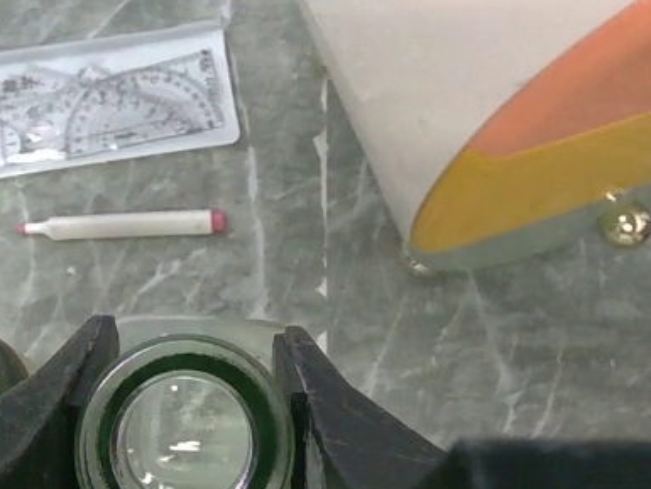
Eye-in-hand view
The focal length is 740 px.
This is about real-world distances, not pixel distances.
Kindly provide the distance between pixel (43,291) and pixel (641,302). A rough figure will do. Close to 12 inches.
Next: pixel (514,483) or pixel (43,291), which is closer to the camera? Closer: pixel (514,483)
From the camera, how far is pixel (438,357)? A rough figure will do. The camera is 15 inches from pixel (438,357).
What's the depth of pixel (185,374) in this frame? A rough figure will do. 4 inches from the camera.
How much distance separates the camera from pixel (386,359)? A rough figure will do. About 15 inches.
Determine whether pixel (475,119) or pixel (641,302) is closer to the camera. The closer one is pixel (475,119).
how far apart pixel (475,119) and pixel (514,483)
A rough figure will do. Around 8 inches.
